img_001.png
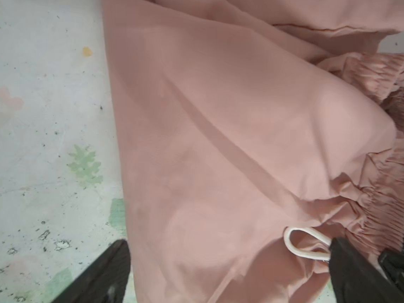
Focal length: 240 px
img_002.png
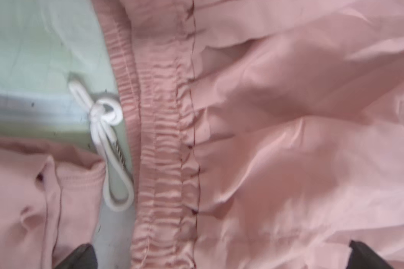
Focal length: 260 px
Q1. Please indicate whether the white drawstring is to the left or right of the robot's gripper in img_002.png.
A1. Left.

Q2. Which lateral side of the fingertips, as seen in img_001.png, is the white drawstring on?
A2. Right.

